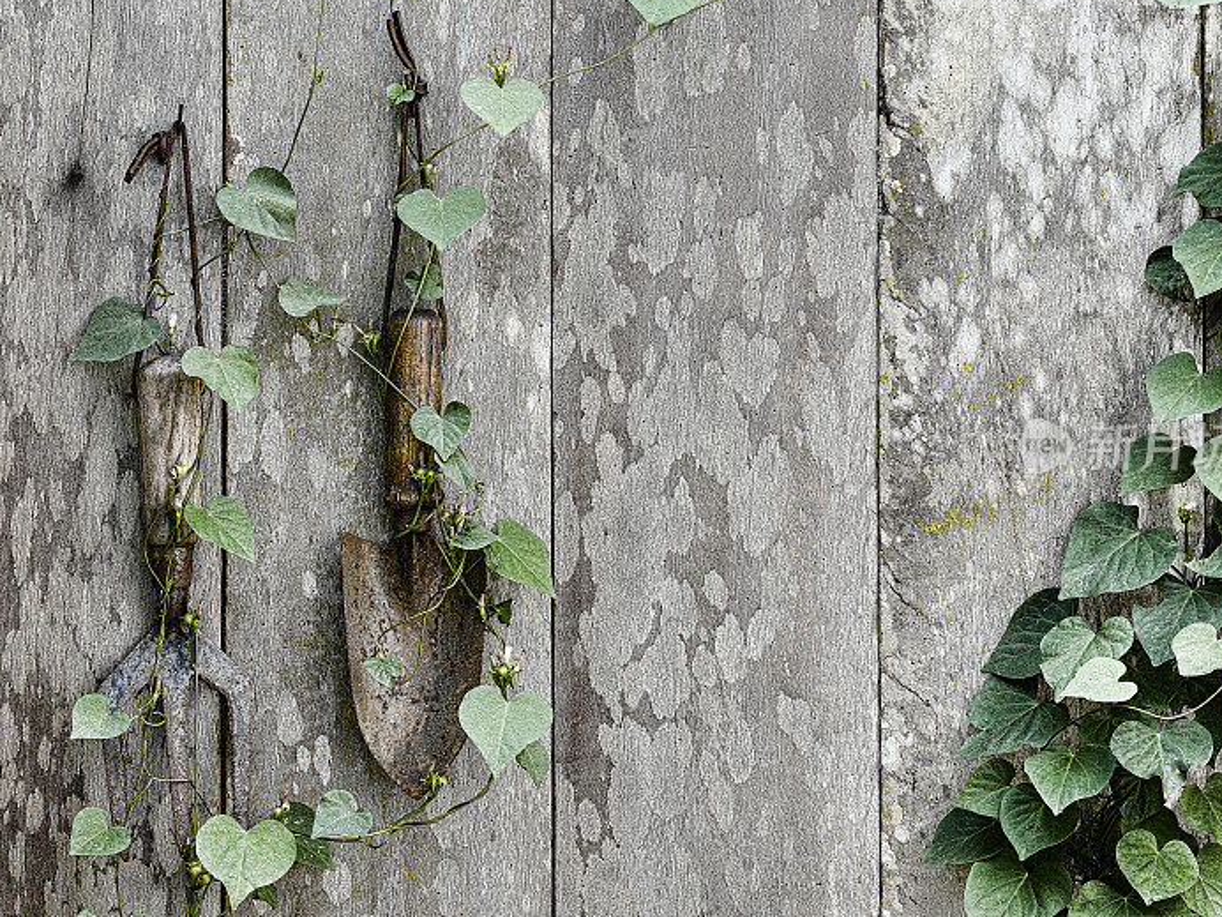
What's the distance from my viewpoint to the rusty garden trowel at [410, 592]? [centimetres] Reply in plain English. The distance between the camera and the rusty garden trowel at [410, 592] comes out to 96.9 centimetres.
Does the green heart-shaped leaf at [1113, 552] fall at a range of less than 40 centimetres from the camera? No
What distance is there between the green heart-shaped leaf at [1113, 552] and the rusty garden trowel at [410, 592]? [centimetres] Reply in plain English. Straight-line distance, the green heart-shaped leaf at [1113, 552] to the rusty garden trowel at [410, 592]: 42.3 centimetres.
